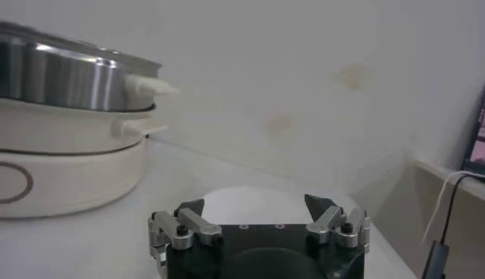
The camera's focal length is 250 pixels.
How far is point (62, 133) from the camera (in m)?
0.289
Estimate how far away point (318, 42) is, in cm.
65.1
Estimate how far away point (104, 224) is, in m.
0.337
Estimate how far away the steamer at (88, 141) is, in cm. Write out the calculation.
Physical size: about 21.5 cm
Edge pixels: (88, 43), (88, 209)
Apparent size = 209 - 43 = 166 px
Distance from the camera = focal length * physical size / apparent size = 250 * 21.5 / 166 = 32.4 cm
